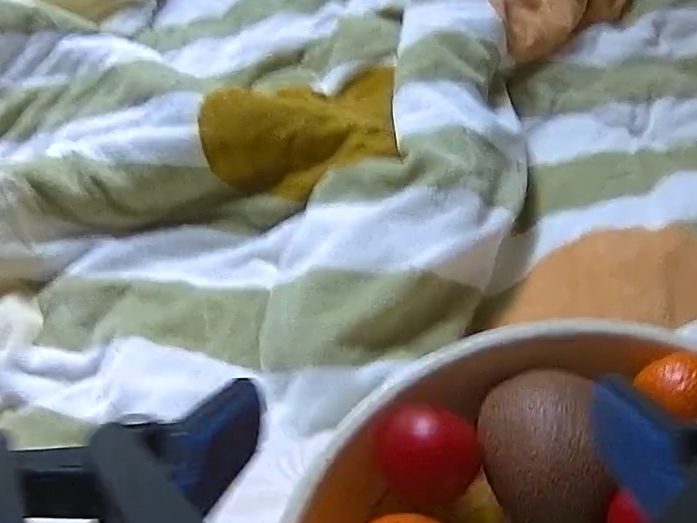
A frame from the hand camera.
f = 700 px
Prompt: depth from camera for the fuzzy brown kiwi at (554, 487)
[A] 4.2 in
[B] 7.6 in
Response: B

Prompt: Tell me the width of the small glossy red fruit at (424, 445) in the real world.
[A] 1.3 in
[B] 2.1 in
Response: A

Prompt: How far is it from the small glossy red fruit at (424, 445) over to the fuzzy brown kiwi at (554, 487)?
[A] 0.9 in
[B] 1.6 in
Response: B

